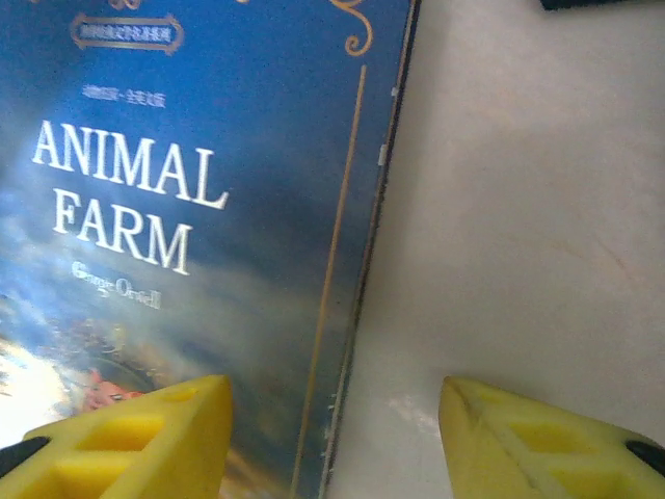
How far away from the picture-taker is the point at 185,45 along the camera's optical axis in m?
0.09

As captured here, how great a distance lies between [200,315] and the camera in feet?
0.34

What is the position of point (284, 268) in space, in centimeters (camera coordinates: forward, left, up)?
(9.2, 1.0, -0.4)

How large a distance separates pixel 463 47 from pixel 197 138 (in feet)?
0.20

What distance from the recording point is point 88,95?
0.11 metres

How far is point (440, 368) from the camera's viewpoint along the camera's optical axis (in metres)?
0.10

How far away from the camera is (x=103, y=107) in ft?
0.35

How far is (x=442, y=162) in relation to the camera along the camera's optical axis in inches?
3.48

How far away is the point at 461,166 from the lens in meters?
0.09

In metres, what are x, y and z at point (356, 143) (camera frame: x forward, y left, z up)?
(0.081, -0.005, 0.021)

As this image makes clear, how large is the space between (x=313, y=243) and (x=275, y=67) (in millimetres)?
38

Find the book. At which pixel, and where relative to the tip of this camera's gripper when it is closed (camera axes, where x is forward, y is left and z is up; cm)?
[187,208], offset (0.7, 3.7, 4.4)

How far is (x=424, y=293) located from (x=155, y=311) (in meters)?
0.07

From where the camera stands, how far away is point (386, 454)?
0.10 m

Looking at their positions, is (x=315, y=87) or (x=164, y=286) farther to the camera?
(x=164, y=286)

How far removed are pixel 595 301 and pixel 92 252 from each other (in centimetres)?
12.8

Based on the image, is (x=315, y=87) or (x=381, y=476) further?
(x=381, y=476)

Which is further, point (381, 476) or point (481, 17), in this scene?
point (381, 476)
